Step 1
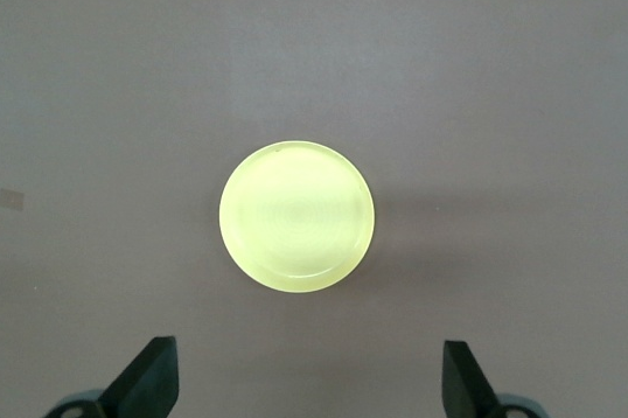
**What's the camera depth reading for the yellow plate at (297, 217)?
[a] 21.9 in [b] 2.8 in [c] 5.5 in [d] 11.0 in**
[a]

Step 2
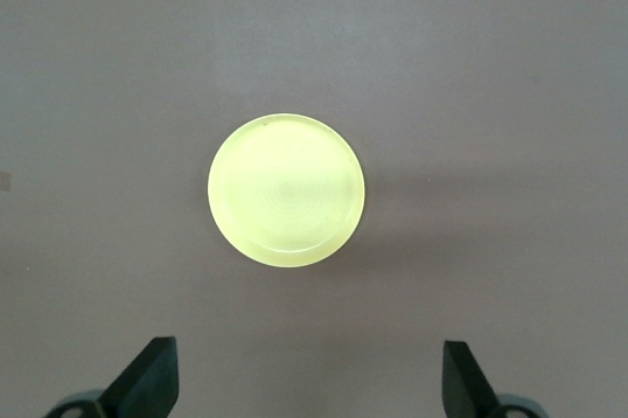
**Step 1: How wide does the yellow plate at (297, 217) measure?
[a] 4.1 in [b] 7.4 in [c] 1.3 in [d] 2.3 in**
[b]

